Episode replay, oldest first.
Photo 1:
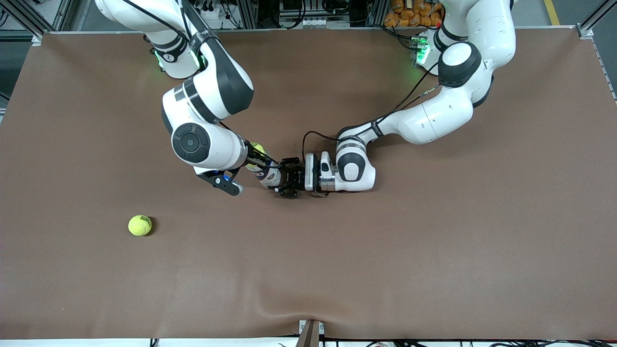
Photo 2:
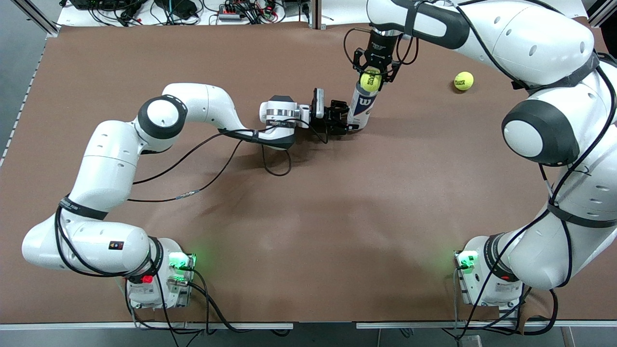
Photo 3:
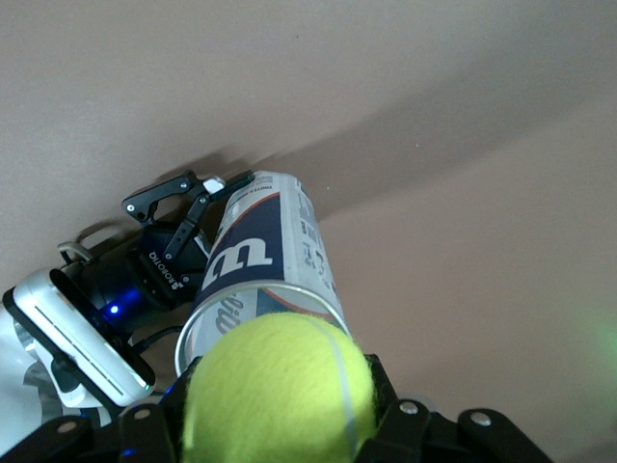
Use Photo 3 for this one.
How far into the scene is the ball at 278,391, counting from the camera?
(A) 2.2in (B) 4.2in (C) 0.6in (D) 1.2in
(B) 4.2in
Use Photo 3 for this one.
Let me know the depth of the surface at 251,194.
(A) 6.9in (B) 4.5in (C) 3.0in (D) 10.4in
(D) 10.4in
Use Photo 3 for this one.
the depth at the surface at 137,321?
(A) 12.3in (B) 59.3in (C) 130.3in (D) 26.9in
(A) 12.3in
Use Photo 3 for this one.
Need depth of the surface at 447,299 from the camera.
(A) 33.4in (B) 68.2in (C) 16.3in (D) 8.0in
(C) 16.3in
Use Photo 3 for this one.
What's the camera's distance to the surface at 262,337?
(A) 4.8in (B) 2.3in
(A) 4.8in
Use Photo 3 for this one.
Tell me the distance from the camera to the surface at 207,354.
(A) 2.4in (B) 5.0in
(B) 5.0in
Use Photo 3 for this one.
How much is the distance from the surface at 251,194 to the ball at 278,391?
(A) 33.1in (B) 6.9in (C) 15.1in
(B) 6.9in
